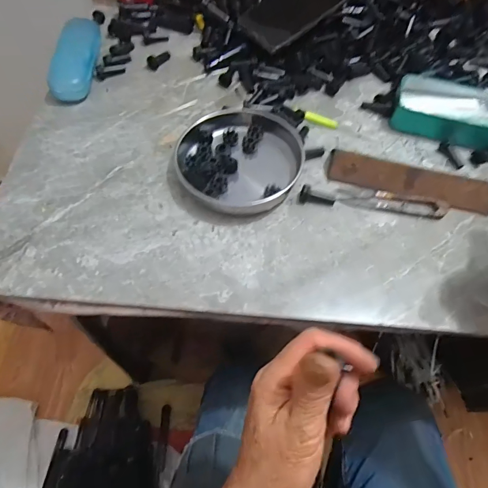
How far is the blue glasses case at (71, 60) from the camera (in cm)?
50.0
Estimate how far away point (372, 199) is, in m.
0.401
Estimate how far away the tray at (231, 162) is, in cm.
42.2
